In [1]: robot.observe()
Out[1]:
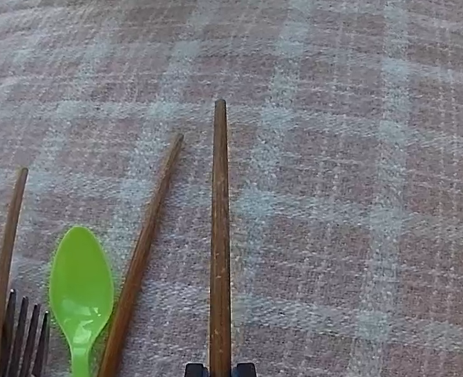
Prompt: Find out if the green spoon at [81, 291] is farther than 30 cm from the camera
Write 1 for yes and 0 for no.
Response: 0

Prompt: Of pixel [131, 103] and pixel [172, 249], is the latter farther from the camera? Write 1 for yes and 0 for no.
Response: 0

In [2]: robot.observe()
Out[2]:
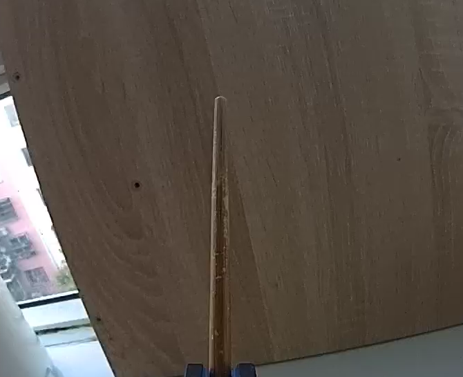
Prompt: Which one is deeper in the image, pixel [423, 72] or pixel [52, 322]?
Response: Between pixel [52, 322] and pixel [423, 72], the greater distance from the camera belongs to pixel [52, 322].

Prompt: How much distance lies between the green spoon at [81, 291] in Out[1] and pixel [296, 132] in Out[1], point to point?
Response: As the crow flies, the green spoon at [81, 291] in Out[1] to pixel [296, 132] in Out[1] is 10.1 cm.

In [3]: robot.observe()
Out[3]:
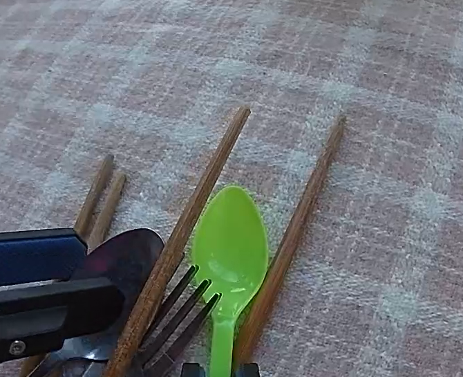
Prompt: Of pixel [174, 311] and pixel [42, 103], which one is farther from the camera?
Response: Between pixel [42, 103] and pixel [174, 311], the more distant from the lens is pixel [42, 103].

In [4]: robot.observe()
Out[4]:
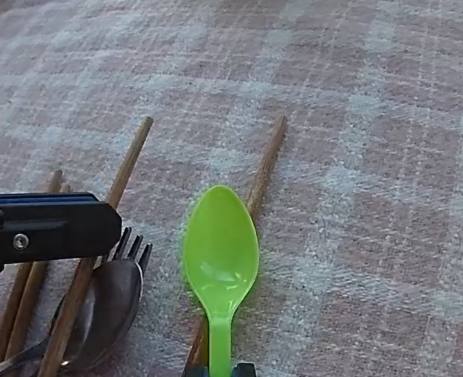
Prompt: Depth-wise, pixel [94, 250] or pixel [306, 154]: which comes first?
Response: Between pixel [94, 250] and pixel [306, 154], the one closer to the camera is pixel [94, 250].

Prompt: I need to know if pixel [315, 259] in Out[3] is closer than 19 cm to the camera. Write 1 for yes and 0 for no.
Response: 1

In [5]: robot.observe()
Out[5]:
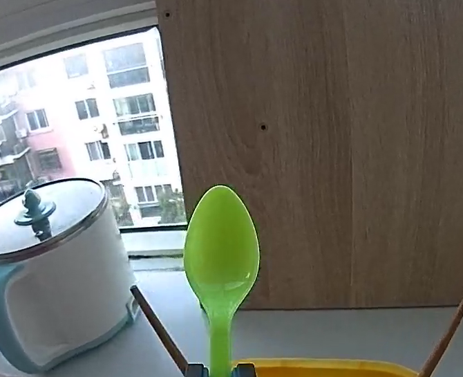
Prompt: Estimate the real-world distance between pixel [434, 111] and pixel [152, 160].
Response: Between pixel [434, 111] and pixel [152, 160], the distance is 36.7 cm.

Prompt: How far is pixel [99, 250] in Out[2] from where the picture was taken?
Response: The z-distance from the camera to pixel [99, 250] in Out[2] is 37.1 cm.

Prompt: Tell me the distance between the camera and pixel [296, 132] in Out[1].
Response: The distance from the camera to pixel [296, 132] in Out[1] comes out to 16.8 cm.

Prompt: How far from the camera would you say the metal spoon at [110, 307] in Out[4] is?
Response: Relative to the camera, the metal spoon at [110, 307] in Out[4] sits at a depth of 14.3 cm.

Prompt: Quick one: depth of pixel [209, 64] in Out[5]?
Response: The depth of pixel [209, 64] in Out[5] is 40.0 cm.

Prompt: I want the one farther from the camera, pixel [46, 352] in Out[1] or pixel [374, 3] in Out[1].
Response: Given pixel [46, 352] in Out[1] and pixel [374, 3] in Out[1], the farther one from the lens is pixel [374, 3] in Out[1].

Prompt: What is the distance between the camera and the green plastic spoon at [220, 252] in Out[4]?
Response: The distance from the camera to the green plastic spoon at [220, 252] in Out[4] comes out to 13.7 cm.

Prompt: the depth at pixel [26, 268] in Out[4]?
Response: In camera coordinates, pixel [26, 268] in Out[4] has a depth of 16.7 cm.

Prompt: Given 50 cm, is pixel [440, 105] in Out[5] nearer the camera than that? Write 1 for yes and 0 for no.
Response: 1

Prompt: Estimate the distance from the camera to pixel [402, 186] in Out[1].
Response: The depth of pixel [402, 186] in Out[1] is 15.2 cm.

